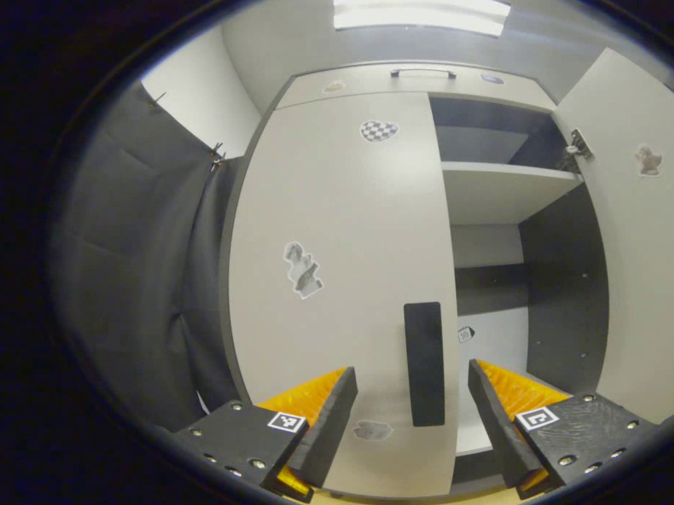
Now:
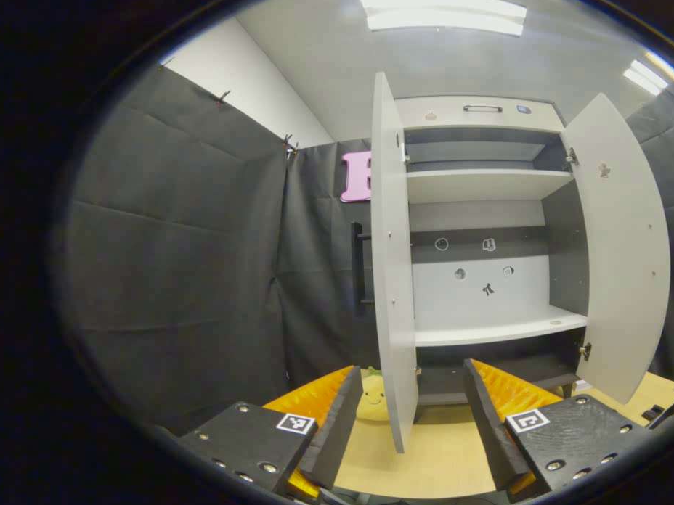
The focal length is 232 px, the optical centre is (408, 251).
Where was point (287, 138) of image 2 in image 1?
[216, 148]
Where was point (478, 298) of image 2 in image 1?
hidden
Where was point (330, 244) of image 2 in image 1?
hidden
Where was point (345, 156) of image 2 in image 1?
hidden
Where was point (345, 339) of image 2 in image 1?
hidden
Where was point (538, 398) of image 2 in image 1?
on the gripper
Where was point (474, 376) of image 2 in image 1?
on the gripper
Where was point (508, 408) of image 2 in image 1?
on the gripper
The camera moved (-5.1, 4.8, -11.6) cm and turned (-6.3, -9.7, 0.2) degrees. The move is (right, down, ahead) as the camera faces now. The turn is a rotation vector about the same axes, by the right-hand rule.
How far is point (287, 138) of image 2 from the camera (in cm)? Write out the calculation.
In image 1: (216, 148)
Lens distortion: too large to triangulate
Estimated depth ≈ 58.9 cm
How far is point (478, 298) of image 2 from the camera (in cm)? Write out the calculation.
In image 1: hidden, so can't triangulate
Estimated depth ≈ 43.6 cm
